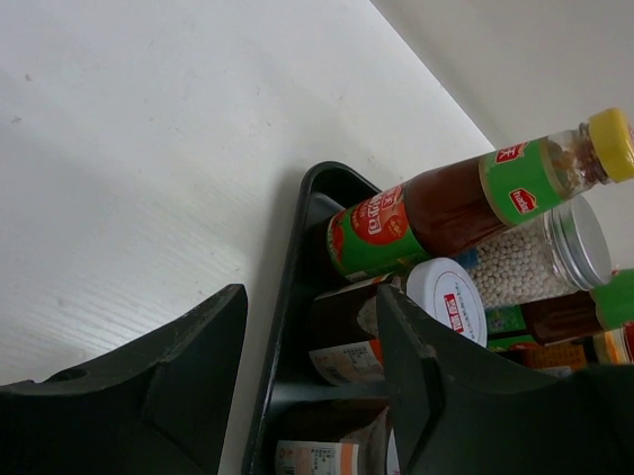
Along the camera's viewing axis, point <43, 202> is 20 centimetres out.
Comparing point <552, 203> with point <110, 394>, the nearer to the camera is point <110, 394>.
Of point <453, 81> and point <78, 121>, the camera is closer to point <78, 121>.
Point <43, 202> and point <436, 343> sit about 19 centimetres from each other.
The distance separating point <573, 17> and point <110, 394> is roughly 59 centimetres.
Point <573, 17> appears at a camera distance of 48 centimetres.
Along the camera's viewing axis, point <436, 343> is 9 centimetres out.
The direct distance between point <78, 121> and point <552, 203> works out to 24 centimetres.
